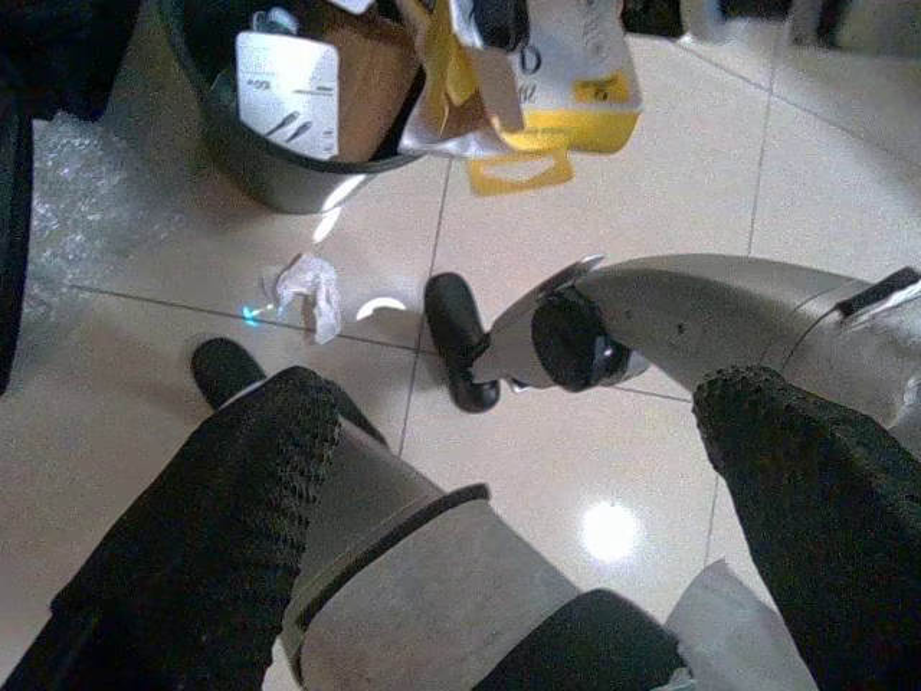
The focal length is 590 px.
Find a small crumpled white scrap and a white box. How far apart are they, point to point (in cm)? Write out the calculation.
Small crumpled white scrap: pixel (308, 285), depth ≈ 64.1 cm
White box: pixel (288, 95), depth ≈ 51.7 cm
Gap in the image plane ≈ 15.7 cm
Depth gap = 64.1 − 51.7 = 12.4 cm
Total distance = √(gap in the image plane² + depth gap²) = √(15.7² + 12.4²) = 20.0 cm
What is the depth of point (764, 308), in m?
0.267
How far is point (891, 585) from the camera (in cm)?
6.3
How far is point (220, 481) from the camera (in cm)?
6.9
